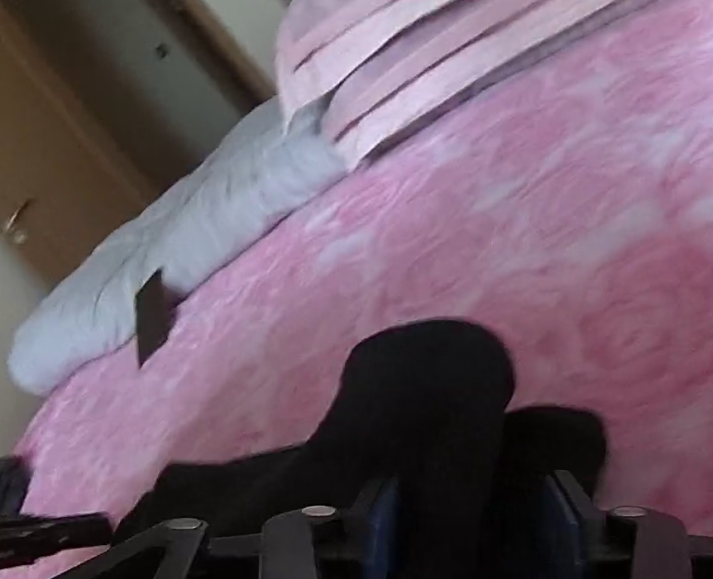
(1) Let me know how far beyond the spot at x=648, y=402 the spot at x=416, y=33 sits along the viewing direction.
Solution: About 45.9 cm.
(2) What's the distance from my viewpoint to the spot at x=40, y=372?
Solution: About 111.0 cm.
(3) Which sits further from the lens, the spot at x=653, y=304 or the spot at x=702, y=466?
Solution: The spot at x=653, y=304.
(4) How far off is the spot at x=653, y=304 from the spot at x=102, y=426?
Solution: About 71.3 cm.
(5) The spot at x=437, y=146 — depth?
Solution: About 65.6 cm.
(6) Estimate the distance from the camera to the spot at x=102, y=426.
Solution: About 75.2 cm.
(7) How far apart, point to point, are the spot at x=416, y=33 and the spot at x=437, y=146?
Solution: About 14.3 cm.
